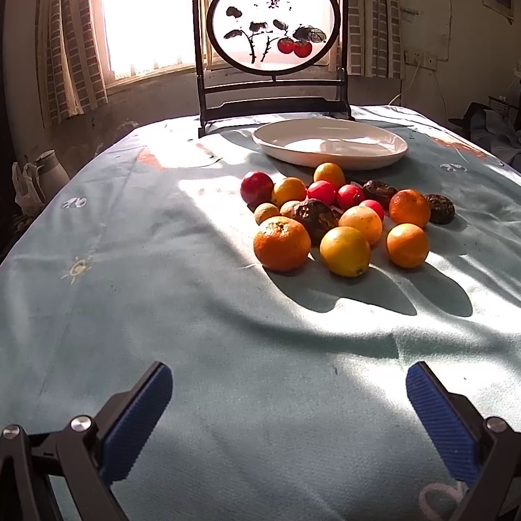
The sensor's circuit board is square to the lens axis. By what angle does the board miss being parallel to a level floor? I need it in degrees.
Roughly 50 degrees

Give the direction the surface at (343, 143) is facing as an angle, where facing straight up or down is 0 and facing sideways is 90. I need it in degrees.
Roughly 1 degree

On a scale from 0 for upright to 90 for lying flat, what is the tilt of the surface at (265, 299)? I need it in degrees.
Roughly 90 degrees

